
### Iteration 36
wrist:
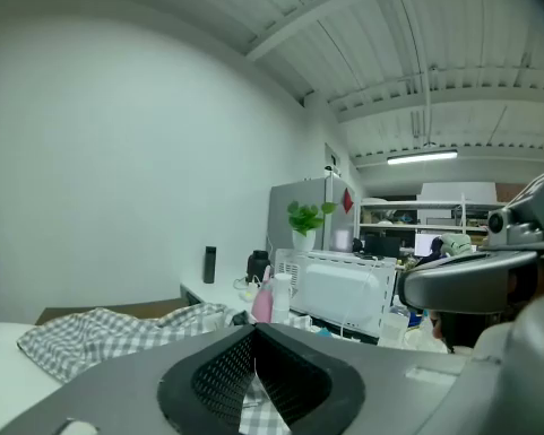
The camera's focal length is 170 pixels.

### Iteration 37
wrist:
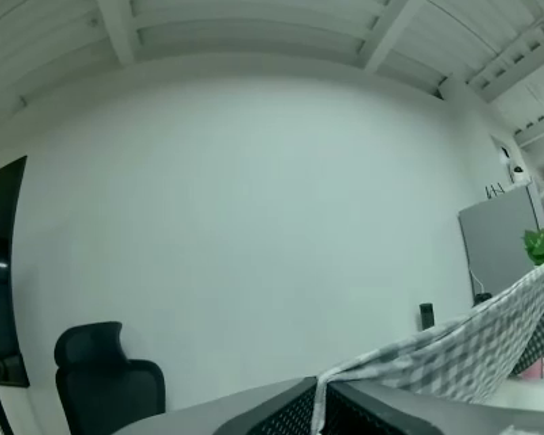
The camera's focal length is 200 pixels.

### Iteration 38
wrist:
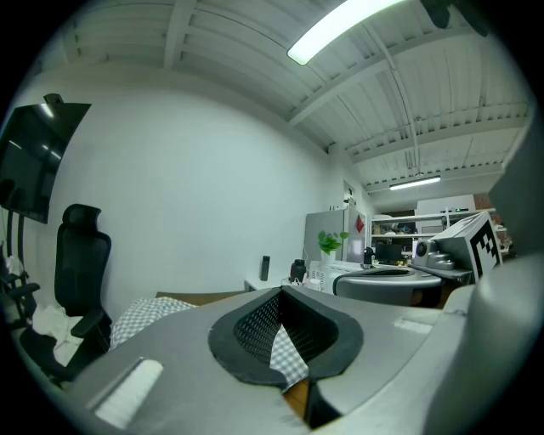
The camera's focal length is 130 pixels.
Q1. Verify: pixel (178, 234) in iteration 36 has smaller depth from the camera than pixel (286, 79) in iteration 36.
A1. yes

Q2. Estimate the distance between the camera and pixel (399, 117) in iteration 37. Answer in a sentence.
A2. It's about 125.6 centimetres away.

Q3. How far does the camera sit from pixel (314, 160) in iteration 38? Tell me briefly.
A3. Maybe 173.4 centimetres.

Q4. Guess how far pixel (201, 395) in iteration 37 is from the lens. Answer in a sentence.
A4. I'd estimate 60.2 centimetres.

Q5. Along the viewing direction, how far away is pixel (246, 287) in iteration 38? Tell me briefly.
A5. Depth: 101.9 centimetres.

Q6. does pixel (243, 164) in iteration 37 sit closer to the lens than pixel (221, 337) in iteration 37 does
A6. no

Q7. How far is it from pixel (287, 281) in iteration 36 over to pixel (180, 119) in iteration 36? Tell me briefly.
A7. roughly 106.8 centimetres

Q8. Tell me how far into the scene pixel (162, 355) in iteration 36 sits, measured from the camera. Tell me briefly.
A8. Somewhere near 5.7 centimetres.

